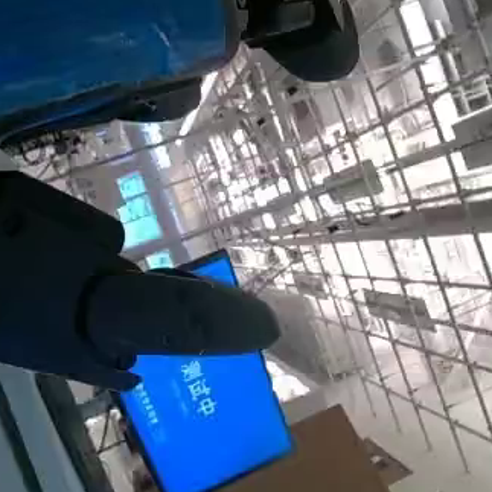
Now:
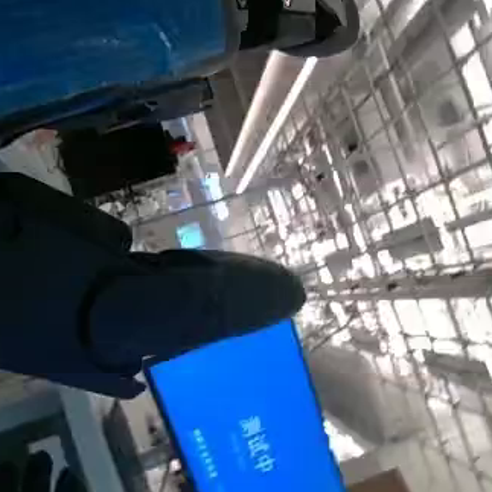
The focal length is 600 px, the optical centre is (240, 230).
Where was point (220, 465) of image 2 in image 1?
[160, 411]
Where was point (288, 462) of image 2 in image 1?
[232, 406]
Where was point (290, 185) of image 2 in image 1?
[231, 130]
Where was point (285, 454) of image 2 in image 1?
[229, 399]
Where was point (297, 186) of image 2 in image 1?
[238, 131]
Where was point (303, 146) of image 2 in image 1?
[243, 91]
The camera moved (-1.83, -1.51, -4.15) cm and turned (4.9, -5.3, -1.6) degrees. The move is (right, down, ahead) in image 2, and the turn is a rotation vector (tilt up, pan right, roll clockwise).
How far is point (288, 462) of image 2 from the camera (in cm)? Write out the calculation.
Same point in image 1: (232, 406)
Lens distortion: small
Corrected for the turn = (232, 406) rotated by (-4.9, 5.3, 1.6) degrees = (282, 464)
Disparity in x = 282 - 288 = -6 px, too small to triangulate
Depth by eye: about 128.0 cm
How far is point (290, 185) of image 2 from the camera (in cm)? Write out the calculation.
Same point in image 1: (231, 130)
Lens distortion: small
Corrected for the turn = (231, 130) rotated by (-4.9, 5.3, 1.6) degrees = (288, 182)
Disparity in y = 182 - 185 = -3 px, too small to triangulate
Depth by eye: about 592.7 cm
